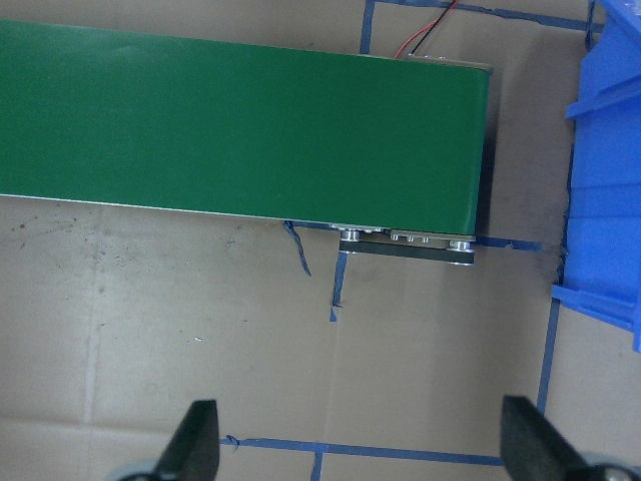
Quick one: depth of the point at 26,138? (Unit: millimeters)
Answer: 407 mm.
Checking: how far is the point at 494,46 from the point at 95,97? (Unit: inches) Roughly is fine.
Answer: Somewhere around 16 in.
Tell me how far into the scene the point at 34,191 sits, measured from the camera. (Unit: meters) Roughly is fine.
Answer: 0.41 m from the camera.
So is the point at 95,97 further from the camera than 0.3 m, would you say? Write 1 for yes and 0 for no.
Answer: 1
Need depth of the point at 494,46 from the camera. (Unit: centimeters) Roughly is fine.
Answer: 49 cm, roughly.
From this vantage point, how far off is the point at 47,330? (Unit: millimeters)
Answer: Roughly 481 mm.
